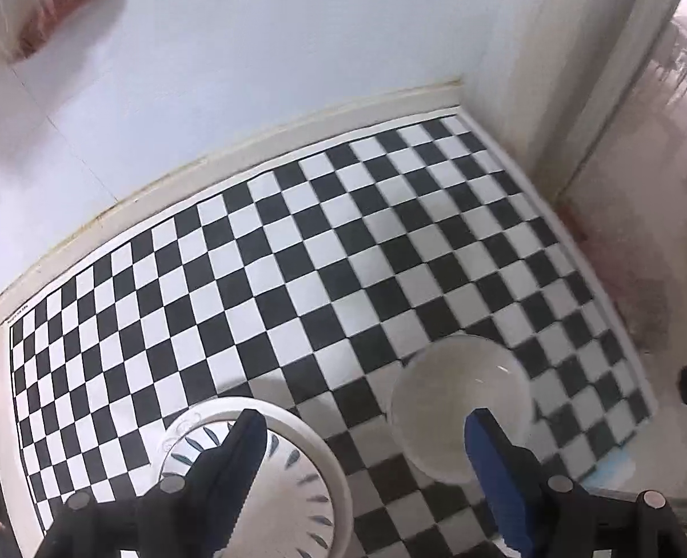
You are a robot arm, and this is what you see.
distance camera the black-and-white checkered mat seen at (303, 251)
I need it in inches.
about 15.4 inches
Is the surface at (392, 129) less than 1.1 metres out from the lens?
yes
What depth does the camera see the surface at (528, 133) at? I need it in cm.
about 48.9 centimetres
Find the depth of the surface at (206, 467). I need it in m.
about 0.081 metres
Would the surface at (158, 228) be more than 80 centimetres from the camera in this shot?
no
